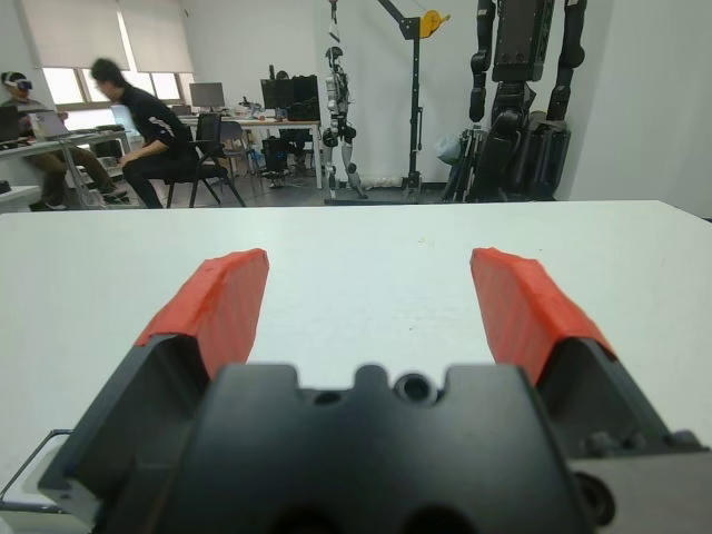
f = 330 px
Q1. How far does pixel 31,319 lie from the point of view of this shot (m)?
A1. 0.33 m.

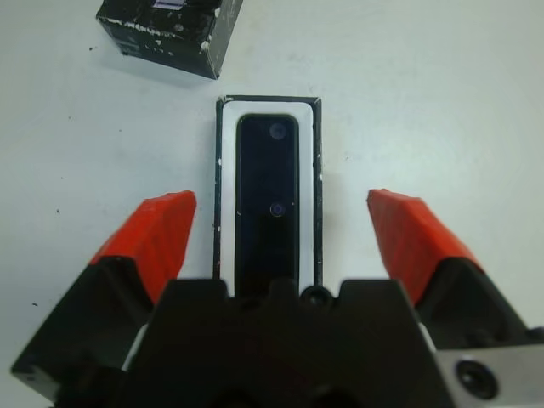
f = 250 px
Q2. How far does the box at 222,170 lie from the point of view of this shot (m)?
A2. 0.11 m.

